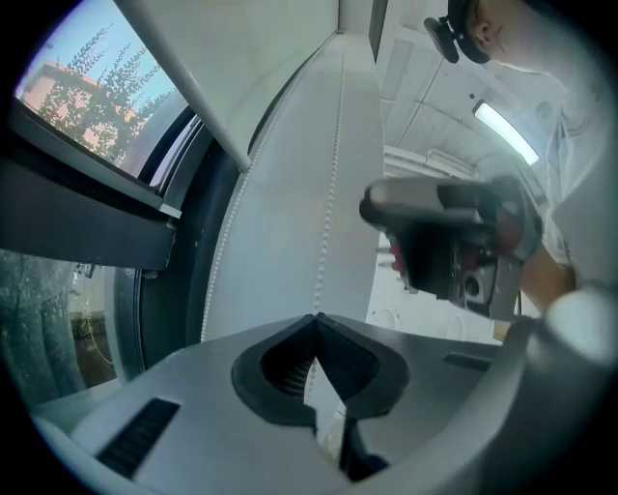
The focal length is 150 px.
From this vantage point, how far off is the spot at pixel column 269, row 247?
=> About 7 in
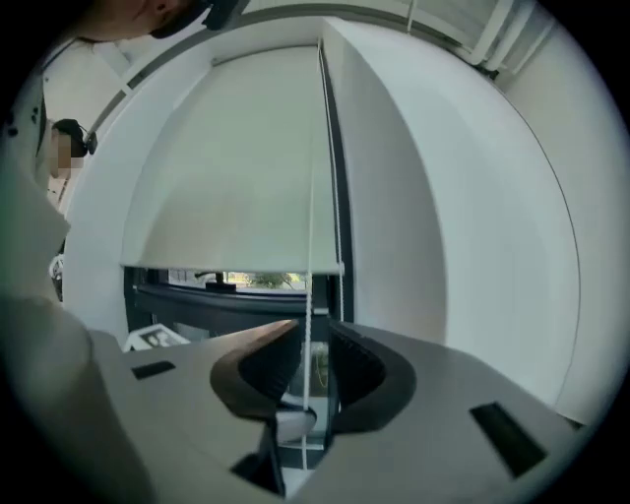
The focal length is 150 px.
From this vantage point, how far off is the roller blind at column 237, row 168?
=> About 12 in
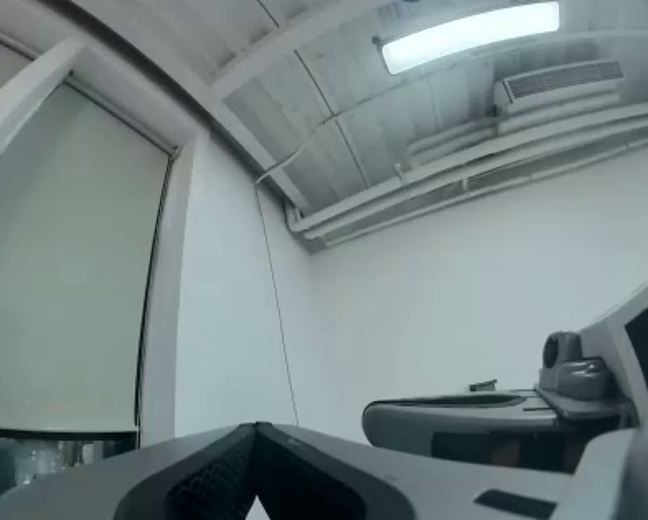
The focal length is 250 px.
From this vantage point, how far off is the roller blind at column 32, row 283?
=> About 16 in
